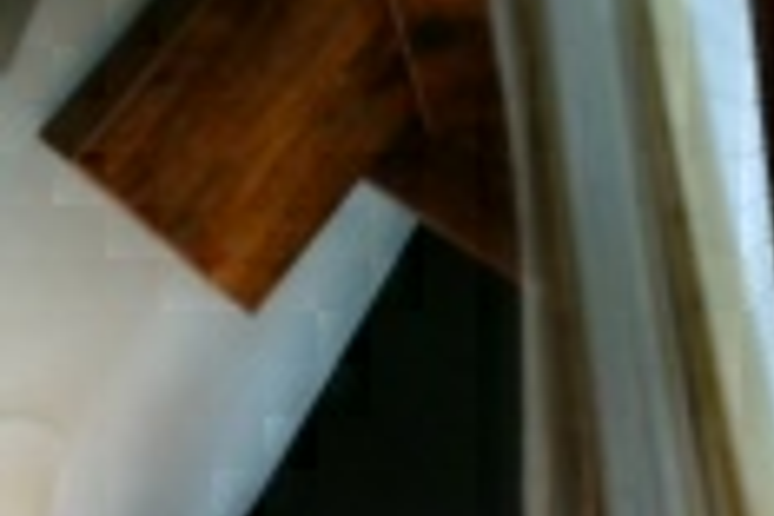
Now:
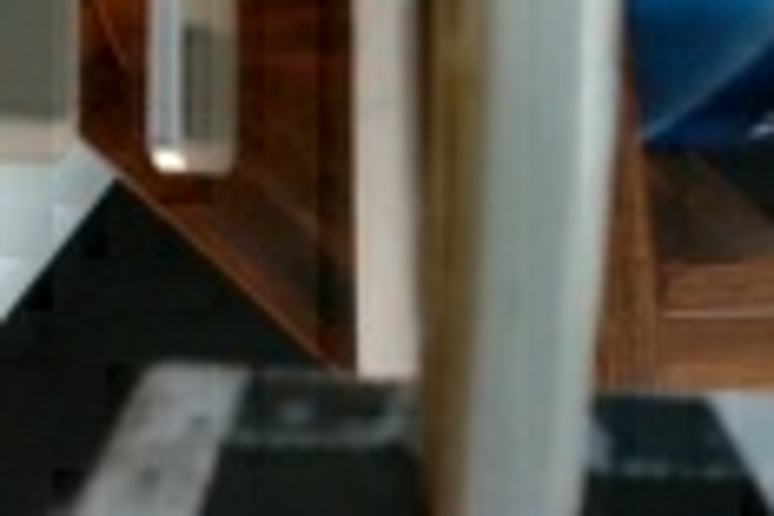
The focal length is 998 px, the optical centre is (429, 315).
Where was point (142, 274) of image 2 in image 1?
[443, 319]
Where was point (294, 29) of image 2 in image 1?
hidden
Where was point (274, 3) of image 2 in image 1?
hidden
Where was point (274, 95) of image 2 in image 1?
hidden
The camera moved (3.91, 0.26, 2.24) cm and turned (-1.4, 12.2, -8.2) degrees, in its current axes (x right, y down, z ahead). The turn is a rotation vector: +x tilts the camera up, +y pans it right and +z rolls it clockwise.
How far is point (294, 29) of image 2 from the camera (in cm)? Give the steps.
Match in image 1: hidden, so can't triangulate
Depth by eye ≈ 30.9 cm
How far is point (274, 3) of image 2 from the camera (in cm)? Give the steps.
Match in image 1: hidden, so can't triangulate
Depth by eye ≈ 30.4 cm
